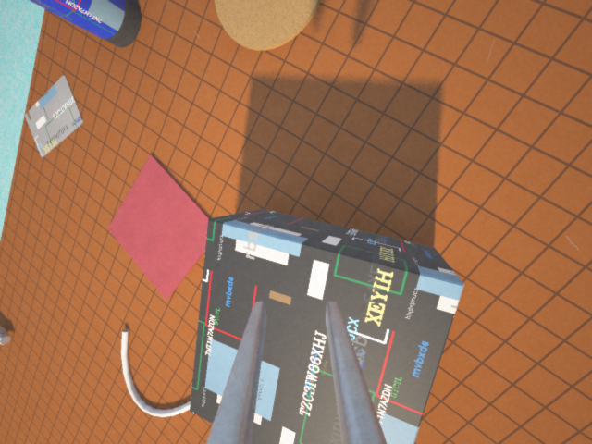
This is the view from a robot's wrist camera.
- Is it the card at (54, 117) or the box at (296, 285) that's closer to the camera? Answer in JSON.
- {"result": "box"}
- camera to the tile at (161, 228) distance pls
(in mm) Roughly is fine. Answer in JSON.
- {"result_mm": 242}
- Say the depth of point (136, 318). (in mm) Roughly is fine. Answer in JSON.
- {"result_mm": 274}
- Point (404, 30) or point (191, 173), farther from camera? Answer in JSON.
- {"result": "point (191, 173)"}
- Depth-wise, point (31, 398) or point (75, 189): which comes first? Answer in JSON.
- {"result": "point (75, 189)"}
